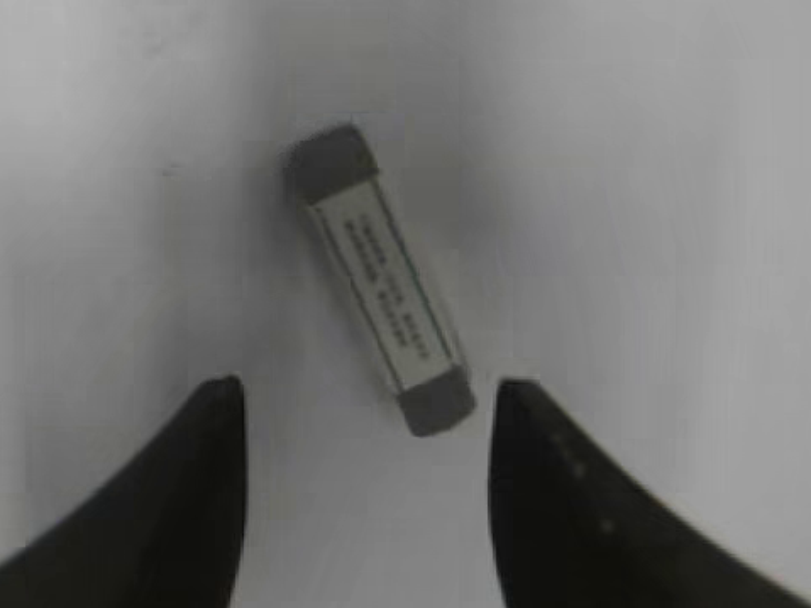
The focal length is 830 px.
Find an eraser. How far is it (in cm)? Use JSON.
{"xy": [334, 173], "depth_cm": 15.6}
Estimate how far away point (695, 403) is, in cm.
19.4
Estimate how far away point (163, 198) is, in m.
0.159
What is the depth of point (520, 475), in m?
0.102
